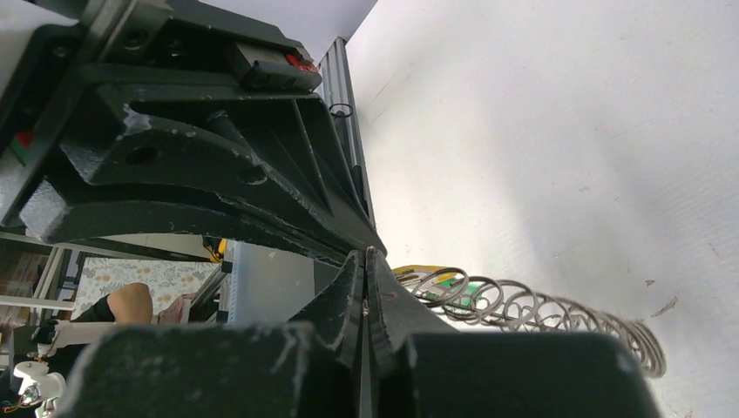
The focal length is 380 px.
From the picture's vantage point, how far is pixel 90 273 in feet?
7.668

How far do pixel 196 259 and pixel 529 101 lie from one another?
108.37 inches

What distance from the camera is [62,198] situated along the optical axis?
0.096 m

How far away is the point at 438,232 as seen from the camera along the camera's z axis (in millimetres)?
382

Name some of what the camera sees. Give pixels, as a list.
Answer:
- green key (466, 296)

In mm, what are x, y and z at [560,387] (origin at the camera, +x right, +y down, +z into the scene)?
(15, 14, 30)

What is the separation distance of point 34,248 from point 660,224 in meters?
3.195

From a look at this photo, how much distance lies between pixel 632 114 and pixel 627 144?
22 mm

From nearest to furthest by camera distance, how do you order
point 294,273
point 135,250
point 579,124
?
point 579,124, point 294,273, point 135,250

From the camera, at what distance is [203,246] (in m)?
2.750

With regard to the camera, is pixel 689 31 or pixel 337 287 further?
pixel 689 31

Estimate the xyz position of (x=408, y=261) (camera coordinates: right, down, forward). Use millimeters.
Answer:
(41, 54, 407)

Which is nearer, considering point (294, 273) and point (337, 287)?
point (337, 287)

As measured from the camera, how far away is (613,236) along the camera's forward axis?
25.0cm

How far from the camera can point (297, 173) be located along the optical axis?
5.85 inches

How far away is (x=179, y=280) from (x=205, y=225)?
2.665 metres

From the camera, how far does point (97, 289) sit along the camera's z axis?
229.5 centimetres

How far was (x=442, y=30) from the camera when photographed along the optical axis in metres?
0.471
